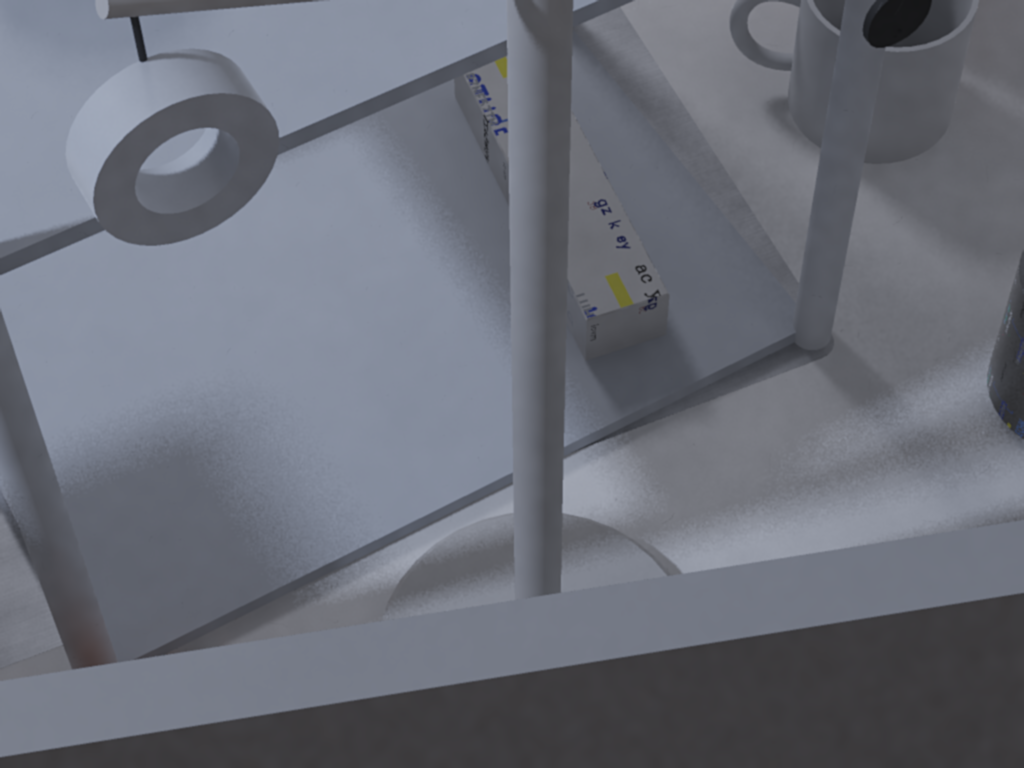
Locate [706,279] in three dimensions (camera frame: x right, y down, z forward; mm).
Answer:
(101, -54, 1154)

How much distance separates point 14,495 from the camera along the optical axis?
2.877 feet

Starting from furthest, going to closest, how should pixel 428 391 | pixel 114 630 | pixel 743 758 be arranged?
pixel 428 391, pixel 114 630, pixel 743 758

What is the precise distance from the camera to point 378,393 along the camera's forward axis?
1.115m

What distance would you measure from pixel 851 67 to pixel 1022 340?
17.5cm

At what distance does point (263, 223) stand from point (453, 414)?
0.524 feet

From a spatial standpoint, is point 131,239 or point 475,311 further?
point 475,311

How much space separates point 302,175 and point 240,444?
17.4 cm

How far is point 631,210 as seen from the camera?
1180 mm

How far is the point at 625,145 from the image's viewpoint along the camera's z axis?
120.6cm

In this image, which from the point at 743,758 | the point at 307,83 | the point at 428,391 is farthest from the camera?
the point at 428,391

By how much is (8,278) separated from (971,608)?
2.380ft

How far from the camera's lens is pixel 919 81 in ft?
3.797

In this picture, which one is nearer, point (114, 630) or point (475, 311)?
point (114, 630)

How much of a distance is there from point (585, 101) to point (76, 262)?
0.291m

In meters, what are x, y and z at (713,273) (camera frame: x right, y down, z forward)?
(0.105, -0.058, 1.156)

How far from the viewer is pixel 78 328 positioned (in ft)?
3.737

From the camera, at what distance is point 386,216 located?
3.869 feet

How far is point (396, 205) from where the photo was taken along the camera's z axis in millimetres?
1183

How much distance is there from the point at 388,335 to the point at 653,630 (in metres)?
0.609

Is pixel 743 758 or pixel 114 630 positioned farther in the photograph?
pixel 114 630

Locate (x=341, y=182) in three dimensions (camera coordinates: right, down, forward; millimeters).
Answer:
(-92, -108, 1193)

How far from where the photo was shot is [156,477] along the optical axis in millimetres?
1087
